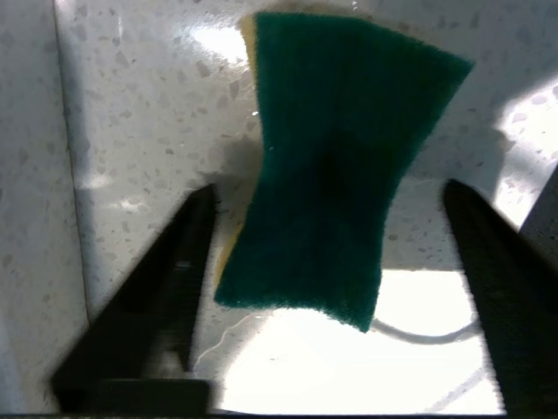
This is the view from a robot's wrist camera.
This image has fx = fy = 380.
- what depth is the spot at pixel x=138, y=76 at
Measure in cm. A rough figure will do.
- about 12 centimeters
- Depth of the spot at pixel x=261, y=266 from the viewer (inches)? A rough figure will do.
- about 5 inches
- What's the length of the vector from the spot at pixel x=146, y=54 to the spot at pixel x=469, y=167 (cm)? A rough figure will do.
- about 11 centimeters
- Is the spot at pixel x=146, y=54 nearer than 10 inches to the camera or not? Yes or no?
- yes
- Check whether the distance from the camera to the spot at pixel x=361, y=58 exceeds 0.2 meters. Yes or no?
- no
